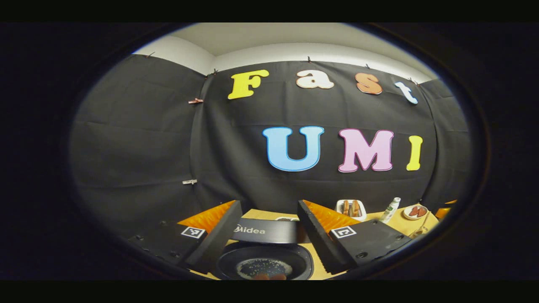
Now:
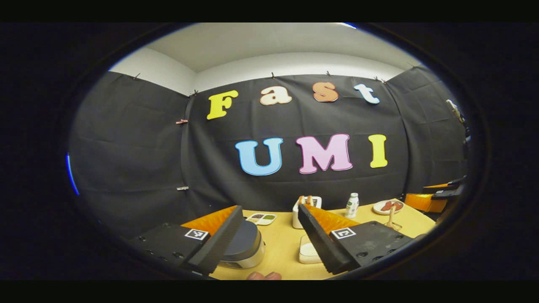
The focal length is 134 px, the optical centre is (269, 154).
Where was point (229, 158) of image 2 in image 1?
[253, 147]
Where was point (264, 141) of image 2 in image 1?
[301, 129]
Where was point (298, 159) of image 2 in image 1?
[338, 155]
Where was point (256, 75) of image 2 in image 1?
[288, 59]
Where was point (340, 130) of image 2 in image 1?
[385, 126]
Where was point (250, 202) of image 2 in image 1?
[274, 203]
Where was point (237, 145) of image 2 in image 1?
[266, 132]
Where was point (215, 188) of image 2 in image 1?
[231, 184]
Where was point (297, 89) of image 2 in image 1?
[338, 76]
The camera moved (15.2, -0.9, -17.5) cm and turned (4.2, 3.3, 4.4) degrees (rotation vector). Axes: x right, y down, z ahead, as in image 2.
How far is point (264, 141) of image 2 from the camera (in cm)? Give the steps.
Match in image 1: (301, 129)
Lens distortion: small
Corrected for the turn = (301, 129) rotated by (-4.2, -3.3, -4.4) degrees = (291, 137)
Shift in x = 291 - 264 = 27 px
Pixels from centre = 291 - 269 = 22 px
Depth = (focal length * move right - pixels from centre * move ahead) / shift = (134 * 15.2 - 22 * (-17.5)) / 27 = (2036.8 - (-385)) / 27 = 2421.8 / 27 = 89.7 cm
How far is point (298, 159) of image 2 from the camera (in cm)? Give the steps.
Match in image 1: (338, 155)
Lens distortion: too large to triangulate
Depth ~ 86.9 cm
